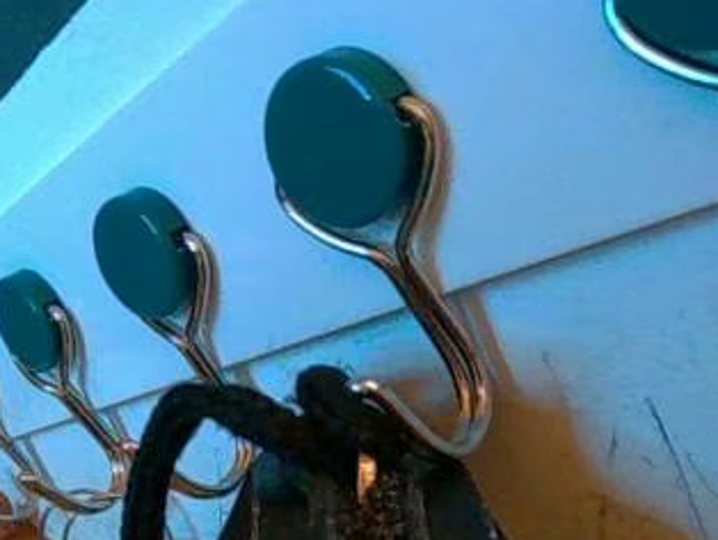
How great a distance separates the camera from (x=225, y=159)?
10.7 cm

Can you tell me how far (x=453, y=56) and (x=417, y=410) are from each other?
1.58 inches

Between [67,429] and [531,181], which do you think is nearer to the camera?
[531,181]

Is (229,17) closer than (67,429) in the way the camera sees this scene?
Yes

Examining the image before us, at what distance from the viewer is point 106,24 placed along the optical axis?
11.7cm

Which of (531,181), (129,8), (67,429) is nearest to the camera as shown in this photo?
(531,181)

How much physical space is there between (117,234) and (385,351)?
42 millimetres

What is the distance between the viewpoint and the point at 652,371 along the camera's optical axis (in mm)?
87

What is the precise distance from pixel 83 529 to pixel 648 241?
0.136 m

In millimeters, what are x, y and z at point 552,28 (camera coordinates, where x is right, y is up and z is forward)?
(15, 19, 78)

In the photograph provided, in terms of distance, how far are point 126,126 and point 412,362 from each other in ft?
0.160

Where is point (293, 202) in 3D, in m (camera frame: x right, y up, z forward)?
(-0.007, 0.007, 0.099)

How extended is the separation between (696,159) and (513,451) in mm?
39

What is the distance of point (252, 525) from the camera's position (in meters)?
0.081

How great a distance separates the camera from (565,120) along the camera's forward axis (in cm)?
8.0

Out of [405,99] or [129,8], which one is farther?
[129,8]

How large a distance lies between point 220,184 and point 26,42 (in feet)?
0.149

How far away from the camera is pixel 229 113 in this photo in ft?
0.343

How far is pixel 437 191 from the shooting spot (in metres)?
0.090

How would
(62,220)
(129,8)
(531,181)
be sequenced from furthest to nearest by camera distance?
(62,220) > (129,8) > (531,181)

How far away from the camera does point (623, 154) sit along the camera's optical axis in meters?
0.078

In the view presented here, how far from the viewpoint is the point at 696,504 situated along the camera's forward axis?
0.090 metres

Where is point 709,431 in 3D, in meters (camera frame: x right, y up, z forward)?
(0.031, -0.015, 0.086)
